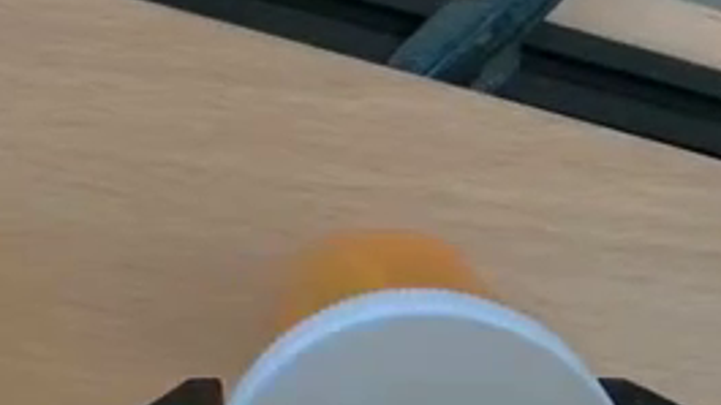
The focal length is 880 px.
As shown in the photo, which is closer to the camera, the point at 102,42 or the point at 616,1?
the point at 102,42

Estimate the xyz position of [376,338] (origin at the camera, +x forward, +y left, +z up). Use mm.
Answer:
(84, -2, -13)

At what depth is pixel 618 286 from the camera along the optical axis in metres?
0.18

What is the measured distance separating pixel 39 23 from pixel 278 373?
0.11 meters

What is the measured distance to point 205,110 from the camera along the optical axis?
0.553ft

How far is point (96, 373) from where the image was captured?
162 millimetres

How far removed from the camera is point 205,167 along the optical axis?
0.551ft

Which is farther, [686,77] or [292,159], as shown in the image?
[686,77]

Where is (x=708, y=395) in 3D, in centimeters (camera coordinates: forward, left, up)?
(18.2, -7.2, -4.0)

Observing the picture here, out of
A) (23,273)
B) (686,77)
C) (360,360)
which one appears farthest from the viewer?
(686,77)

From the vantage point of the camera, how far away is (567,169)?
0.591ft

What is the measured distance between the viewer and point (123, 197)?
6.49 inches

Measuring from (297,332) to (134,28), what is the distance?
0.326 feet

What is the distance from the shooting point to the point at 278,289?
168mm

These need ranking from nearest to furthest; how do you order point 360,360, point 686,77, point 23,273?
point 360,360, point 23,273, point 686,77

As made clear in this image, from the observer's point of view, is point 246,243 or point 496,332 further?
point 246,243

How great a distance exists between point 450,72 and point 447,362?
115 millimetres

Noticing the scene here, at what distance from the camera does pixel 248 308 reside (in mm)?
167

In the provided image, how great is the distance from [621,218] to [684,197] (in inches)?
0.57

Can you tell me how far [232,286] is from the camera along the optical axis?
0.549ft

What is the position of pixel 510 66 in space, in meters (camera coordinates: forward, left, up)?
(0.200, -0.033, 0.030)

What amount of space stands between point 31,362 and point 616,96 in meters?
0.14
